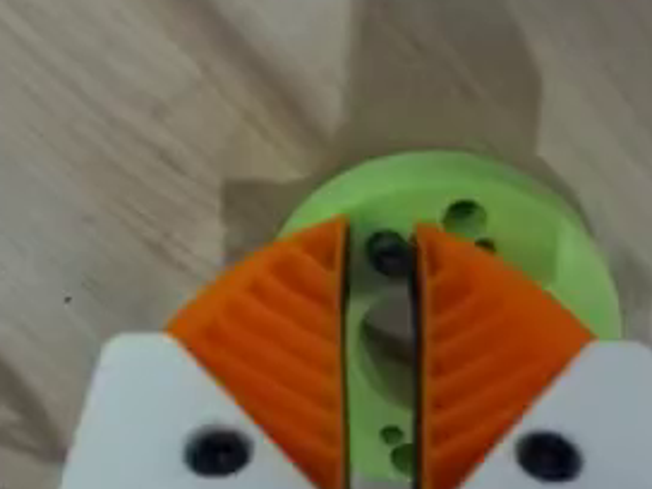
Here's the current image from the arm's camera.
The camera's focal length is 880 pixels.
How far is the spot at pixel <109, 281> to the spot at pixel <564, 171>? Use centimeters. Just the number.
11.9
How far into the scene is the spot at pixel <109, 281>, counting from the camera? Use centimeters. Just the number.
23.1
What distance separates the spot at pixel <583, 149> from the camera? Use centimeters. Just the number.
20.4
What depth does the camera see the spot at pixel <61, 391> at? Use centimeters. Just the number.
24.9
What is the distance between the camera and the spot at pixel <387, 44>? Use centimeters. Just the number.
19.6
